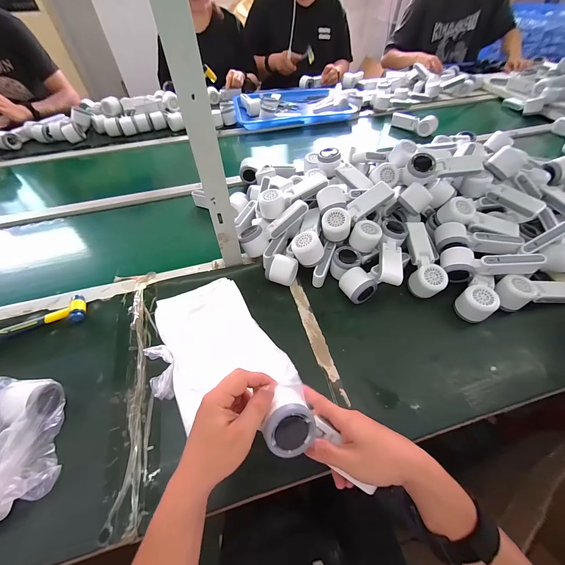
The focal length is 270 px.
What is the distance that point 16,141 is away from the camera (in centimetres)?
97.7

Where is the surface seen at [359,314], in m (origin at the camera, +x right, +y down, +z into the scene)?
(0.153, 0.064, 0.542)

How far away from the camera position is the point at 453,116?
1475 mm

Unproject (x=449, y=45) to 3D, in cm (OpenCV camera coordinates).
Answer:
(87.8, -124.6, 142.8)

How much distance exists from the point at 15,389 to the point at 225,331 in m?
0.308

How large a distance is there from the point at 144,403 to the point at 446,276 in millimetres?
581

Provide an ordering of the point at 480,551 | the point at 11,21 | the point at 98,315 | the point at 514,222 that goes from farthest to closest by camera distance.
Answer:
the point at 11,21 > the point at 514,222 > the point at 98,315 > the point at 480,551

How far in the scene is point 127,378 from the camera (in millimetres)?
468

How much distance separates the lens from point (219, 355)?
440 millimetres

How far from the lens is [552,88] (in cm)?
107.0

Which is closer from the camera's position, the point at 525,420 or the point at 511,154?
the point at 511,154

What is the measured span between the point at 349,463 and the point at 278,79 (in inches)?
70.64

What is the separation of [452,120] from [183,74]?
1.681m

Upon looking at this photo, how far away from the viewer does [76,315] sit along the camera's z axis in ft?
1.716

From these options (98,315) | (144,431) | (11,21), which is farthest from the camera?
(11,21)

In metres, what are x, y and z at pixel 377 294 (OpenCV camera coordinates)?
(0.197, 0.026, 0.565)

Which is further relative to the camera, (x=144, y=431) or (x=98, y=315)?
(x=98, y=315)

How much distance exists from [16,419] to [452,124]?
2011 mm

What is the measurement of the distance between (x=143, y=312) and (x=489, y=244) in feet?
2.341

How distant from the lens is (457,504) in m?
0.274

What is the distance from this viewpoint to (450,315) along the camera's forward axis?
54.4 cm

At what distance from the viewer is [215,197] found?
1.531 feet

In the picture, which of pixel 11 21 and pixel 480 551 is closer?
pixel 480 551
